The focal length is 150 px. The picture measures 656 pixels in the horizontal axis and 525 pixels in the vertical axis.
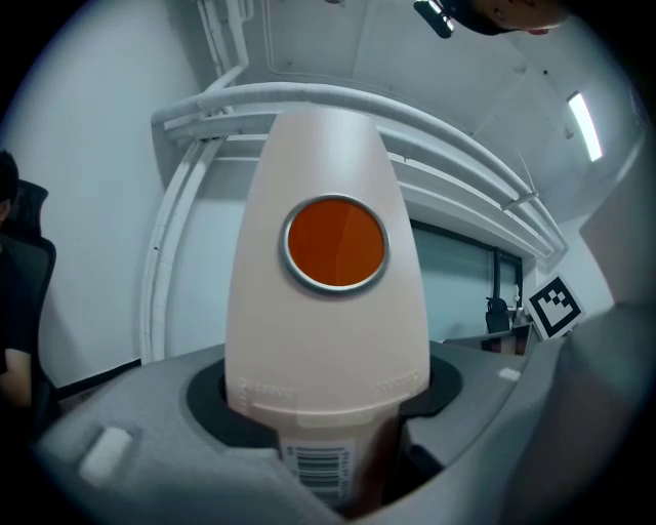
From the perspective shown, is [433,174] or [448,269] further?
[448,269]

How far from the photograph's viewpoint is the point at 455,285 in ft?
4.624

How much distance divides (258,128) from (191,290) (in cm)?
121.3

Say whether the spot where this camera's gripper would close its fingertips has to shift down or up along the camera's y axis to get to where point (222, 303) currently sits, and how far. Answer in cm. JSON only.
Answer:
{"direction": "down", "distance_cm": 23.4}

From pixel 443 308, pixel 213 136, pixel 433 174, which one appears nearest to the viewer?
pixel 213 136

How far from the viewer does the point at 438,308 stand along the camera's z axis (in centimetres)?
135.6

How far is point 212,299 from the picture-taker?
90.5 centimetres

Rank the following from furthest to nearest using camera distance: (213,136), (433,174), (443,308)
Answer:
(443,308) > (433,174) > (213,136)

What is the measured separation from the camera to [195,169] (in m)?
0.785

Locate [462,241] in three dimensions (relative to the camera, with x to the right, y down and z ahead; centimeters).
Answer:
(160.0, -22.4, 148.6)

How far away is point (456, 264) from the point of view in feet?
4.753

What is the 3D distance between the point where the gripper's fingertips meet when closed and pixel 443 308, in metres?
1.789

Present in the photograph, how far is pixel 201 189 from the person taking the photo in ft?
3.310

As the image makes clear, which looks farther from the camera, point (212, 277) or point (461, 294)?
point (461, 294)

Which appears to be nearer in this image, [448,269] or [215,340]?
[215,340]

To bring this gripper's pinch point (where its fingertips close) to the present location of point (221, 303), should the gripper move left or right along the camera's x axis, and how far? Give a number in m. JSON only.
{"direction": "left", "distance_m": 0.718}

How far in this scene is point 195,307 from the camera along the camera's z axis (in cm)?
88.2

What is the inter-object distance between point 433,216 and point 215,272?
1842mm

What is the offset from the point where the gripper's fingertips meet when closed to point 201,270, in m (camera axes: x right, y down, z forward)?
(-0.903, 0.017, 0.816)

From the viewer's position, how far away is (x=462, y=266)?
1.454 meters

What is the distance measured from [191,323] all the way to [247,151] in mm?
1424

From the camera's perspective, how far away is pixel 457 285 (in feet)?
4.635

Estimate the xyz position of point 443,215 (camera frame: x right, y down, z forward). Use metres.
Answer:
(1.046, -0.403, 1.182)

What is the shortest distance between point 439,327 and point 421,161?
154.7 cm

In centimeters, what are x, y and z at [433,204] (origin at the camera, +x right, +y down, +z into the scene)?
(89.8, -47.6, 112.9)

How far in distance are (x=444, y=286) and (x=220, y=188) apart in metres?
2.272

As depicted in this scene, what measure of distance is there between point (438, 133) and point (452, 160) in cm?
28.6
